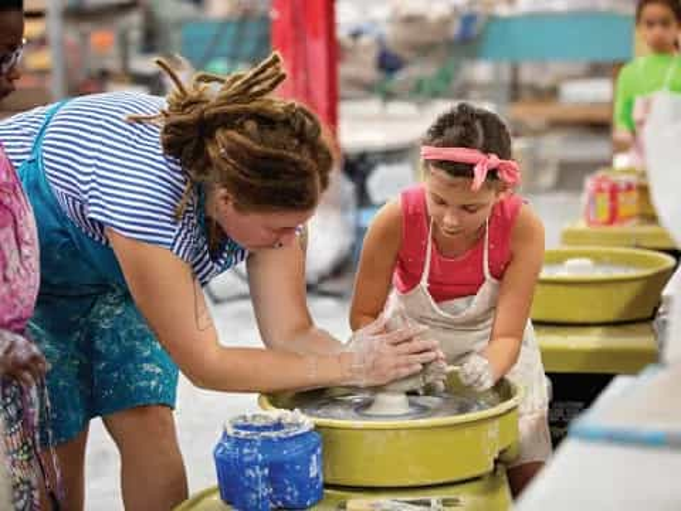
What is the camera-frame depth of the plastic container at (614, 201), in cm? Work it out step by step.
Edges: (611, 170), (611, 225)
Physical size across the line of sight ≈ 13.6 cm
Apparent size = 225 - 170 = 55 px
Focal length ≈ 1880 px
Depth = focal length × physical size / apparent size = 1880 × 13.6 / 55 = 464.9 cm
